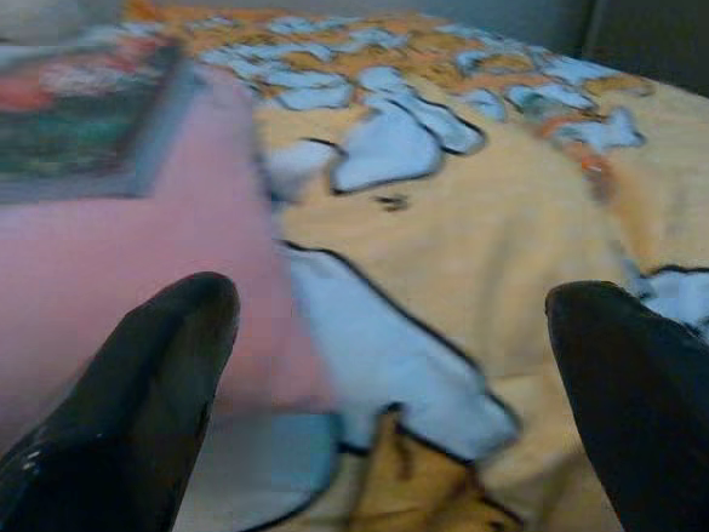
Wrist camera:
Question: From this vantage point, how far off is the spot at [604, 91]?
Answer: 74.6 centimeters

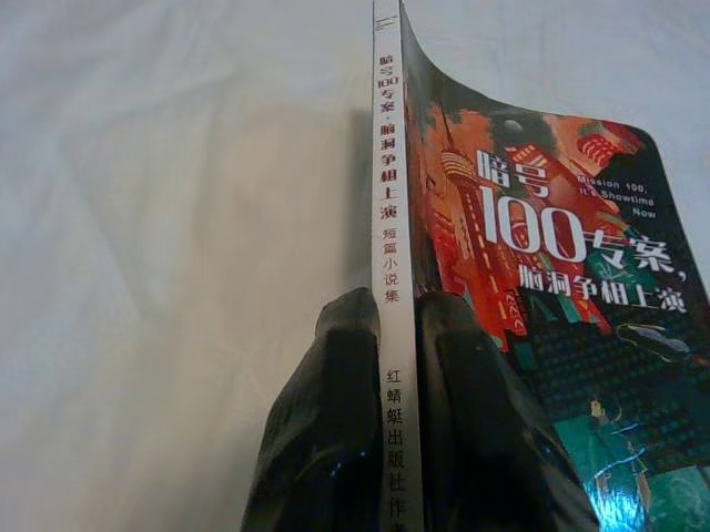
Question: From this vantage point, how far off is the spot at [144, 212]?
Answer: 18.2 centimeters

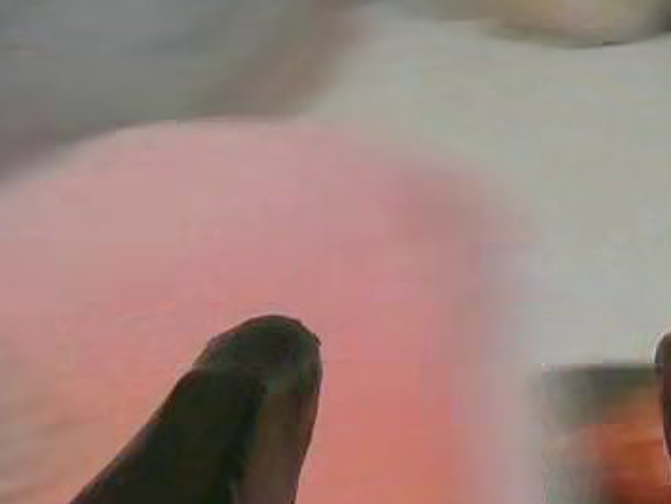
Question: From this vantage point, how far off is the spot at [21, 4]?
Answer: 44.6 centimeters

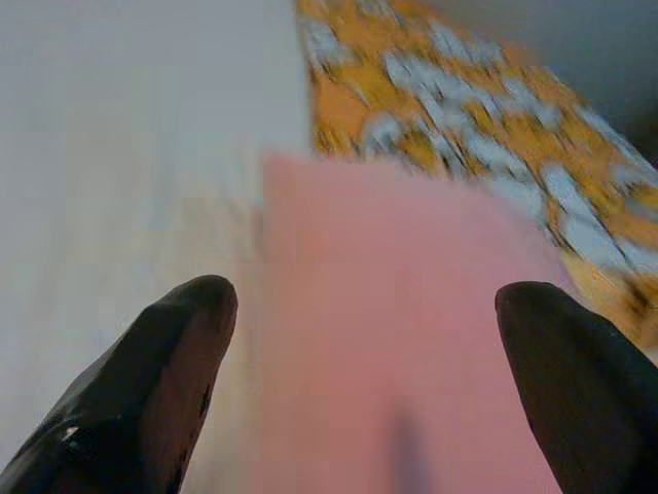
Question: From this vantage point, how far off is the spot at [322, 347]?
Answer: 21.4 centimeters

